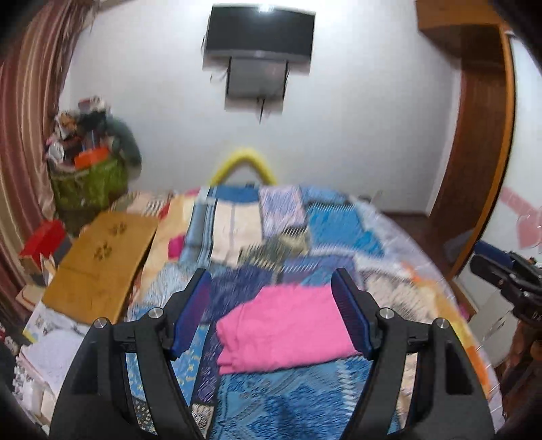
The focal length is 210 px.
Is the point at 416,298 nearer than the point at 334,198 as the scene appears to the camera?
Yes

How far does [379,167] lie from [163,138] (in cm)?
185.1

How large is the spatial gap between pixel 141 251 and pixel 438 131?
263.2 cm

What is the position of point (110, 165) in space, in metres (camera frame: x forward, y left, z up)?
(1.135, 1.152, 0.388)

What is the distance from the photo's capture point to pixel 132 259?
54.0 cm

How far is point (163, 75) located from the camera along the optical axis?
3.588 ft

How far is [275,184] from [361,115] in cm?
93.4

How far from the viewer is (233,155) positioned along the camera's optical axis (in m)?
1.494

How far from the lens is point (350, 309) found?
85mm

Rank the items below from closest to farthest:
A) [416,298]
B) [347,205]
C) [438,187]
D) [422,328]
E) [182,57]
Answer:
[422,328]
[416,298]
[347,205]
[182,57]
[438,187]

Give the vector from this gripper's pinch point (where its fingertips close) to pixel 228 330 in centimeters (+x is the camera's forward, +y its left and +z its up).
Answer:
(17.6, 7.0, -15.1)

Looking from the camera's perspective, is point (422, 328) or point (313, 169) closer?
point (422, 328)

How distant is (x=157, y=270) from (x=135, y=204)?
21.68 inches

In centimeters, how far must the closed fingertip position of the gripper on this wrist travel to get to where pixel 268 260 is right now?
41.4

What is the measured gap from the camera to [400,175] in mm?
1776

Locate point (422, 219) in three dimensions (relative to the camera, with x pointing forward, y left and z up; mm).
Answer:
(2023, -1806, -9)

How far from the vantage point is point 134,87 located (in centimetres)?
108.2

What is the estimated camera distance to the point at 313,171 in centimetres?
165.0

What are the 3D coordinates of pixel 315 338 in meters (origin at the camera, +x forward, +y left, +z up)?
(0.293, -0.071, -0.193)

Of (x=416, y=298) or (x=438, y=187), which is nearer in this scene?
(x=416, y=298)

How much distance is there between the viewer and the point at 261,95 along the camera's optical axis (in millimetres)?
1231

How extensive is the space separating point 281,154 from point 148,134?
105.4 cm

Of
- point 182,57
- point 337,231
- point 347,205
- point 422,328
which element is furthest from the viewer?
point 182,57

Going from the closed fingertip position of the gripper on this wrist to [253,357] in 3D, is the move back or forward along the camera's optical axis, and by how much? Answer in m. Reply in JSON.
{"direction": "forward", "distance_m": 0.130}

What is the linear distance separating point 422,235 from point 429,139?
101.6 cm

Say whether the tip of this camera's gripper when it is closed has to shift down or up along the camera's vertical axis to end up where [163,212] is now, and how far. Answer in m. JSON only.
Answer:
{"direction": "up", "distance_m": 0.062}

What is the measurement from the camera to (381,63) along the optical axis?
46.90 inches
